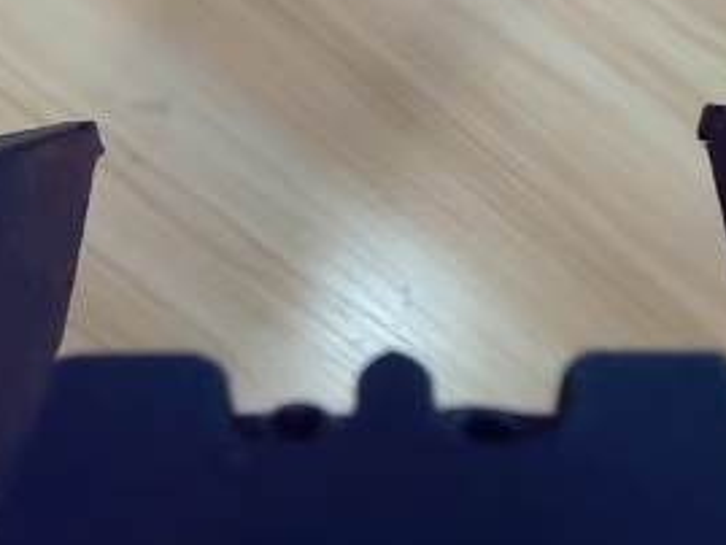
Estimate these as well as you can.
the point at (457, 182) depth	12.0 inches.
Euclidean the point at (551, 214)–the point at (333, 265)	3.4 inches.
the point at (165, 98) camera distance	11.5 inches.
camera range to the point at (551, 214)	12.2 inches.
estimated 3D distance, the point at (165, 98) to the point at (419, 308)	4.8 inches.
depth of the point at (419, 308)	12.1 inches.
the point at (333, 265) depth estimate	11.9 inches.
